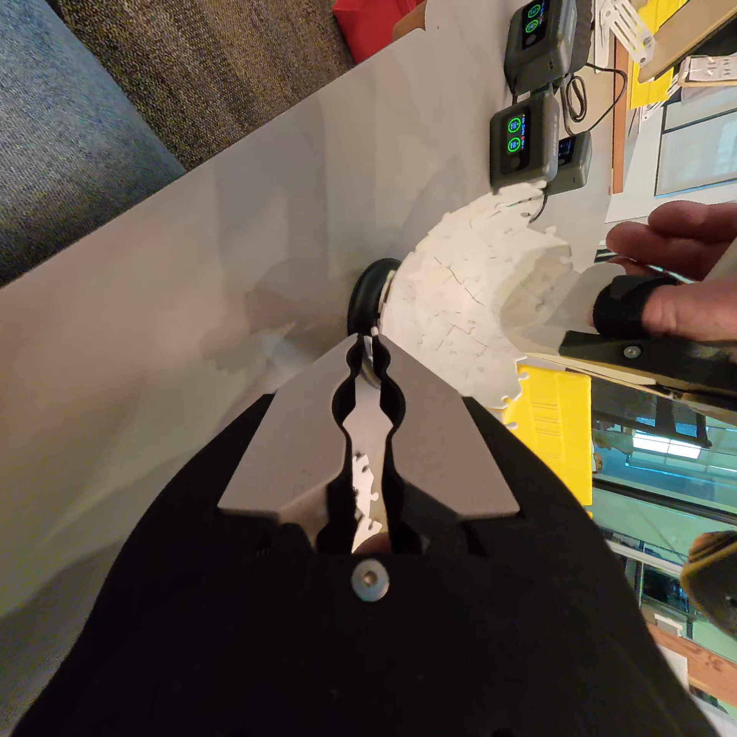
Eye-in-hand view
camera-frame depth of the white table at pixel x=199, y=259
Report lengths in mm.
121 mm
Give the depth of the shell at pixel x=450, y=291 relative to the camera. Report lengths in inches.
7.4 in
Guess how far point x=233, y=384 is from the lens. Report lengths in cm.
13.6 cm
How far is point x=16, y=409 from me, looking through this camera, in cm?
8.8 cm
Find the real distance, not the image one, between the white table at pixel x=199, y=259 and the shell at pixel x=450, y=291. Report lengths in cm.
13.4 cm
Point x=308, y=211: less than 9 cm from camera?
no
